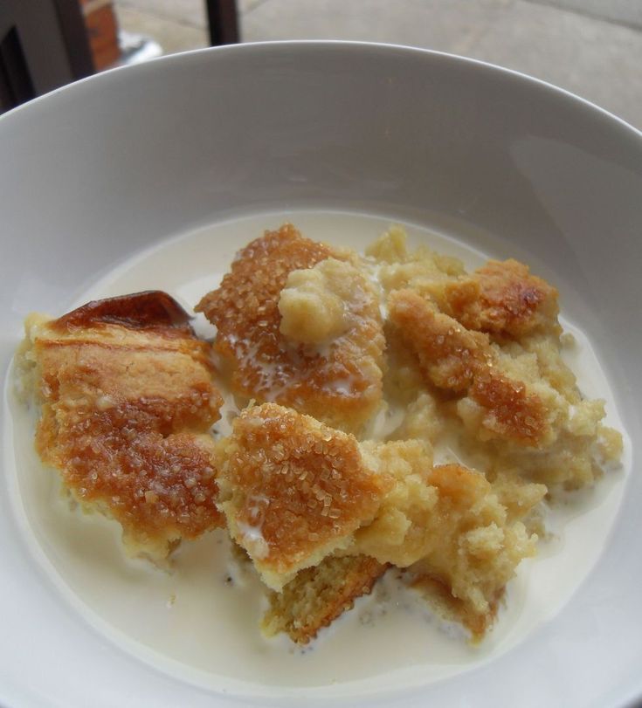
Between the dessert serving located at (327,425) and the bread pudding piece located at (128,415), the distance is 43 millimeters.
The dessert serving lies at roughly 243 millimeters from the camera.
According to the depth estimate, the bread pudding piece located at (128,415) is 237 millimeters from the camera.
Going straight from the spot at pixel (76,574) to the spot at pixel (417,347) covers 90 millimeters.
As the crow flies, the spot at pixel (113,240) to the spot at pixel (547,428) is 129 millimeters.
